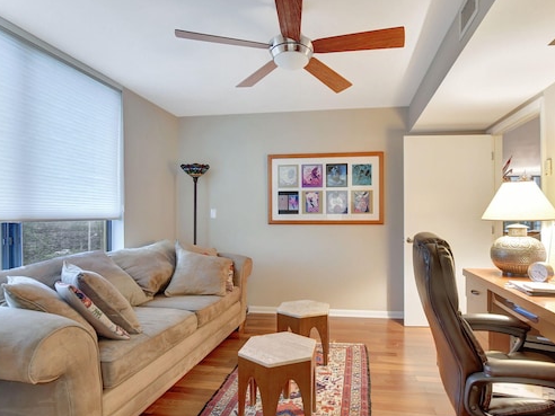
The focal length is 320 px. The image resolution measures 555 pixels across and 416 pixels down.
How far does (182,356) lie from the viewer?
89.7 inches

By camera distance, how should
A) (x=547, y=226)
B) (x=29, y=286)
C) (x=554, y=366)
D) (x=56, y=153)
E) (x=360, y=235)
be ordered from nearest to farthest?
1. (x=554, y=366)
2. (x=29, y=286)
3. (x=547, y=226)
4. (x=56, y=153)
5. (x=360, y=235)

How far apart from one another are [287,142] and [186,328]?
2.33 meters

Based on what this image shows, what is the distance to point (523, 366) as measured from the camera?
3.48 feet

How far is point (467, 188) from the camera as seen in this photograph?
10.3 ft

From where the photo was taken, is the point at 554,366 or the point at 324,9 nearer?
the point at 554,366

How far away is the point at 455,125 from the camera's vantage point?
3219 mm

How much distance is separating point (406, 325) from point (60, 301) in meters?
2.95

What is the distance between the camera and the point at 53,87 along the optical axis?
2540 millimetres

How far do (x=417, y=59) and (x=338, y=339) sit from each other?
98.6 inches

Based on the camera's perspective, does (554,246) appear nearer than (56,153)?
Yes

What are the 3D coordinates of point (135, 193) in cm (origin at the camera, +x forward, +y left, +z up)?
(341, 139, 15)

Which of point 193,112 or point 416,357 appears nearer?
point 416,357

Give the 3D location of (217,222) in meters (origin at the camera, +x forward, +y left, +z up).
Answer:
(4.05, 0.71, -0.17)

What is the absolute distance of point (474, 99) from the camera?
2425mm

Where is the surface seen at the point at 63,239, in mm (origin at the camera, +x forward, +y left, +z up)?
(2753, 1662, -244)

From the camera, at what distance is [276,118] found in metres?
3.86

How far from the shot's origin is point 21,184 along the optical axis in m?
2.32

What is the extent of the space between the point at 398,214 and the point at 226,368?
231 cm

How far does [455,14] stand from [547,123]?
1083 mm

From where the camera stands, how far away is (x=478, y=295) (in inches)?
84.7

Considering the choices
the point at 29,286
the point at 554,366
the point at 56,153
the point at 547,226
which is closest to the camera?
the point at 554,366

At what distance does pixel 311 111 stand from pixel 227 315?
7.83 ft
